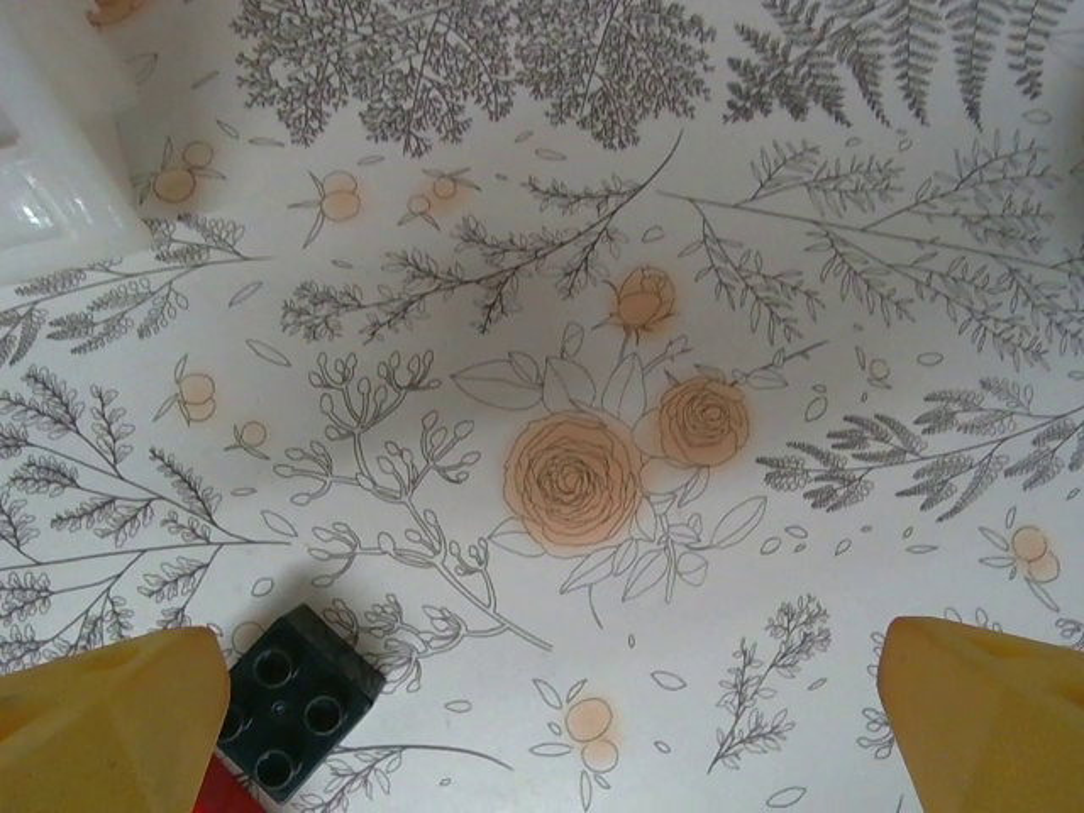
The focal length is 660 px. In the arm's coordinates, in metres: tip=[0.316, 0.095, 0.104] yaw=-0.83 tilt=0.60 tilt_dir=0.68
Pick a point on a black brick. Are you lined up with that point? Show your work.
Black brick: pixel (297, 696)
Going straight down, the gripper lands at: (537, 587)
Error right in the image ≈ -0.058 m
Error up in the image ≈ -0.022 m
Image right, in the arm's axes = (cos(yaw), sin(yaw)) = (cos(-0.83), sin(-0.83)) = (0.675, -0.738)
Image up, in the arm's axes = (-sin(yaw), cos(yaw)) = (0.738, 0.675)
Move = error right × image right + error up × image up = -0.058 × (0.675, -0.738) + (-0.022) × (0.738, 0.675) = (-0.055, 0.028) m
New position = tip + move = (0.316, 0.095) + (-0.055, 0.028) = (0.261, 0.123) m
Distance to move = √((-0.055)² + 0.028²) = 0.062 m
Lined up (within 0.02 m)? 0.062 ≥ 0.02, so no
